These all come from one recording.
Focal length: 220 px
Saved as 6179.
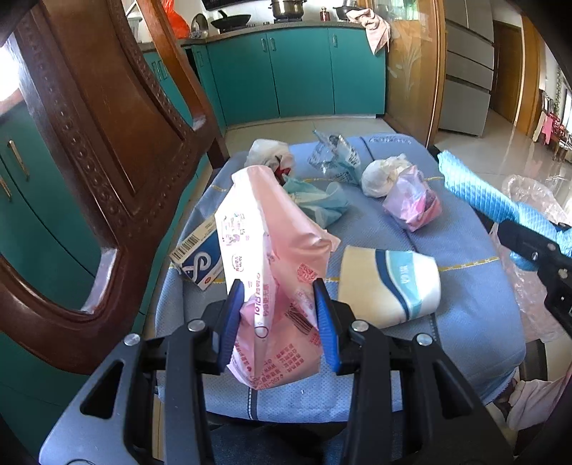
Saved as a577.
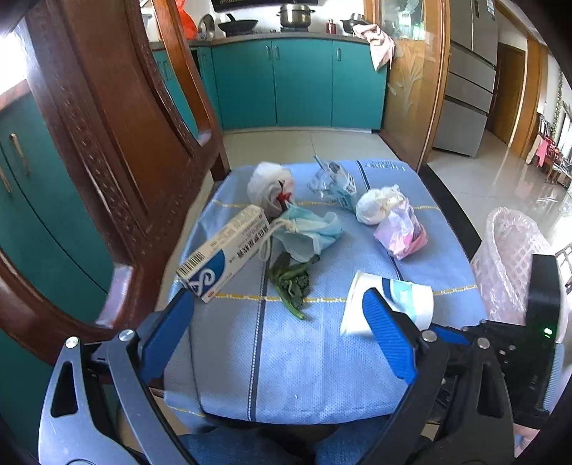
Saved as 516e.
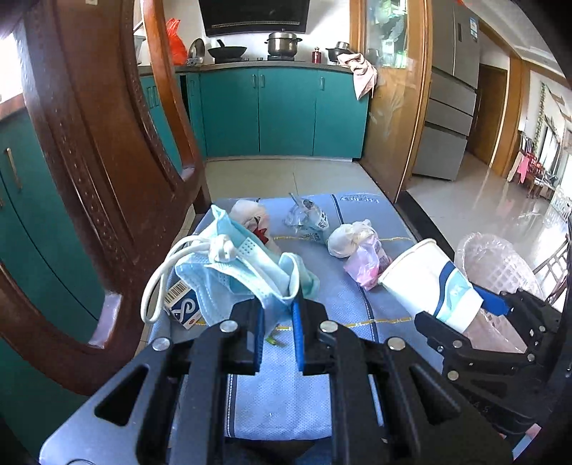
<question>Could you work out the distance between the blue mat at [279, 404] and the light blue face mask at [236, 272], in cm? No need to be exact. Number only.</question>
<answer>17</answer>
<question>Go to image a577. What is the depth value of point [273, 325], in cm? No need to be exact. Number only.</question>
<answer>21</answer>
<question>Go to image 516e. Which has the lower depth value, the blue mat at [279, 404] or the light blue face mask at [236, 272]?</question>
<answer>light blue face mask</answer>
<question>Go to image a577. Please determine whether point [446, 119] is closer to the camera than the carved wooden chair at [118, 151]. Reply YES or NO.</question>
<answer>NO</answer>
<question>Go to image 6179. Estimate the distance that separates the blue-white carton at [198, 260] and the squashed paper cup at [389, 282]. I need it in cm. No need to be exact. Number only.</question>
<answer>18</answer>
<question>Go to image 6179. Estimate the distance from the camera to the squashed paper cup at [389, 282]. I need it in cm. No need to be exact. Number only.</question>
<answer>15</answer>
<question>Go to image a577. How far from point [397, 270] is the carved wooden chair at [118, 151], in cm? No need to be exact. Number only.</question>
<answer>32</answer>
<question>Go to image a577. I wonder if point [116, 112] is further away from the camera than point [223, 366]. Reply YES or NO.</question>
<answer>NO</answer>
